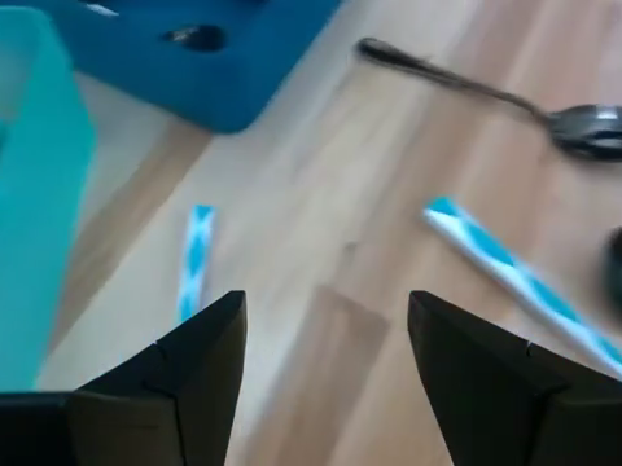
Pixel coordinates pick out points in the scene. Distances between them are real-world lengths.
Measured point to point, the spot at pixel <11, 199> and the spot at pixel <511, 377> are 177 millimetres apart.
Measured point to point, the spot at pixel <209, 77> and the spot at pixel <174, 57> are 17 millimetres apart.
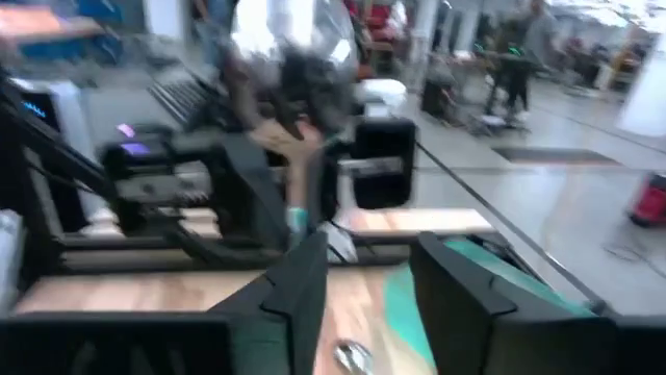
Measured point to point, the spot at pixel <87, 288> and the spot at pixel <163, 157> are 389 millimetres apart.
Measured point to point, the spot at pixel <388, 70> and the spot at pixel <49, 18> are 4365 millimetres apart.
